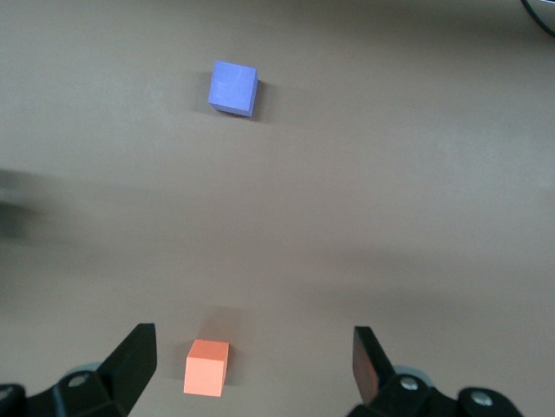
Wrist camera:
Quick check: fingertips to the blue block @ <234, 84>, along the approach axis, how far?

Roughly 33.8 cm.

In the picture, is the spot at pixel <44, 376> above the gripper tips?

No.

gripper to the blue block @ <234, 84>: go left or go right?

Hmm, left.

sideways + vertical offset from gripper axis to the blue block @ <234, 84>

Shift 5.0 cm left and 20.0 cm up.

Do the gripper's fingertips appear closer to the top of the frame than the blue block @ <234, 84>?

No.

